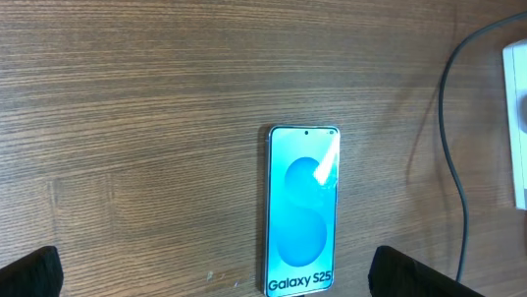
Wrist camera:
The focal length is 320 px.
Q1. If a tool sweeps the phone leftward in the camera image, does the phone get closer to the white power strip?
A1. no

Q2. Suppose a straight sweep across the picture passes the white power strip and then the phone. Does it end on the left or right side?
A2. left

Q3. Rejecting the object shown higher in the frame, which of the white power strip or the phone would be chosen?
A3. the phone

